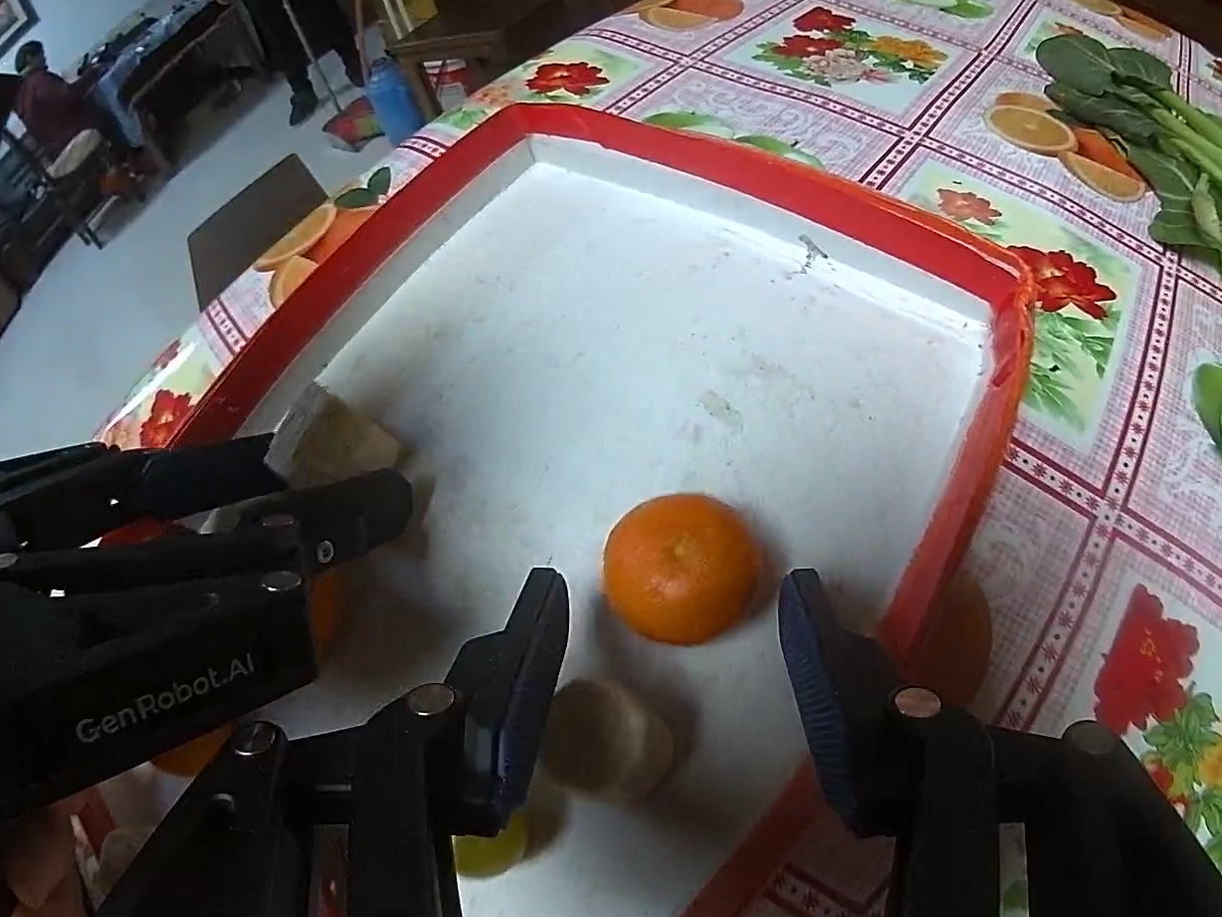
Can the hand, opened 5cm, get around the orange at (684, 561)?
yes
